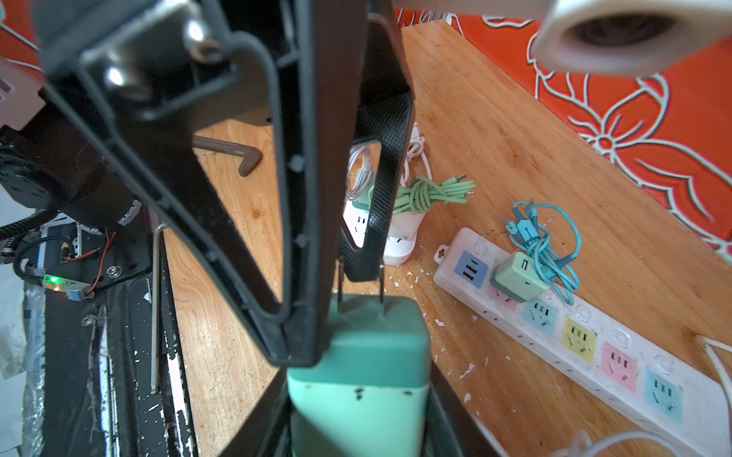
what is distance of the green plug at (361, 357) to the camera 7.0 cm
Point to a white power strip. (574, 336)
